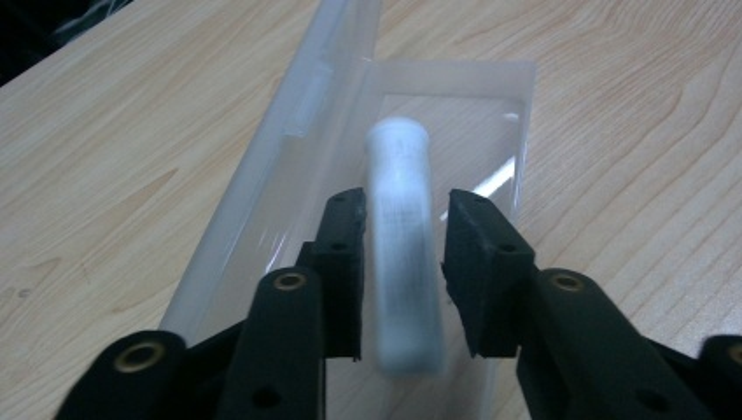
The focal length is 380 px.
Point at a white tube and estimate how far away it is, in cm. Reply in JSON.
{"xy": [405, 167], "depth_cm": 11.1}
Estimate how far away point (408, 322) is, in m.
0.093
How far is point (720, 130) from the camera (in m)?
0.142
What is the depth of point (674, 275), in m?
0.123
